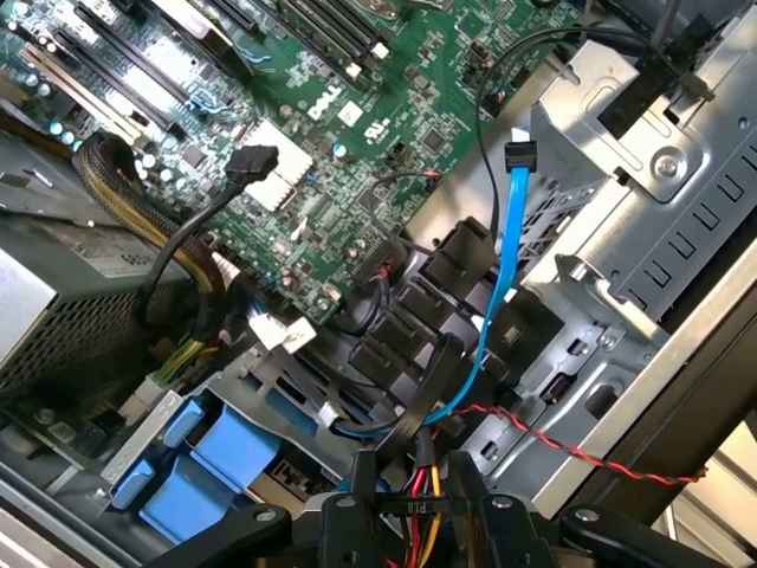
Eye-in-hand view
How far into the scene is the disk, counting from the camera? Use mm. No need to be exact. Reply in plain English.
The depth is 181 mm.
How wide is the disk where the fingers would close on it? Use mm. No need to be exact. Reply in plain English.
That'd be about 26 mm.
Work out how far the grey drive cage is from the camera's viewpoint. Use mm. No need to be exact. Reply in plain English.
Depth: 237 mm.
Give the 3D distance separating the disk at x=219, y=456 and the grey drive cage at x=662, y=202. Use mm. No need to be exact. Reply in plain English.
Best guess: 242 mm.
